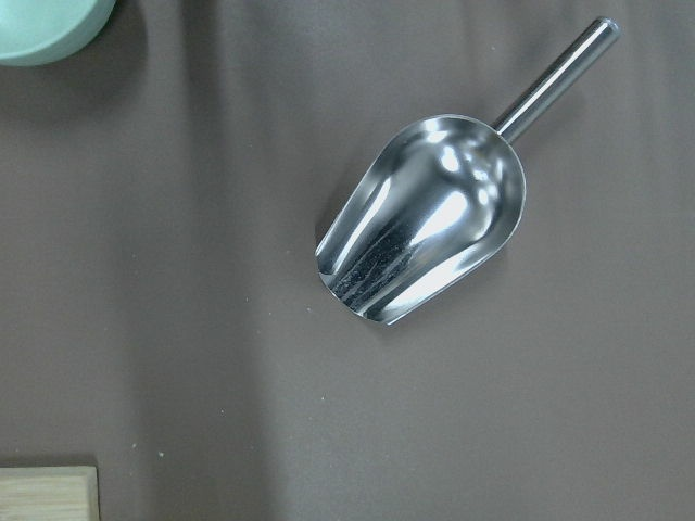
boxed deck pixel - Can't see any boxed deck.
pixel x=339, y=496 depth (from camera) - 0.353 m.
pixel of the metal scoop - x=424, y=223
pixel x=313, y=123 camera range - 0.351 m.
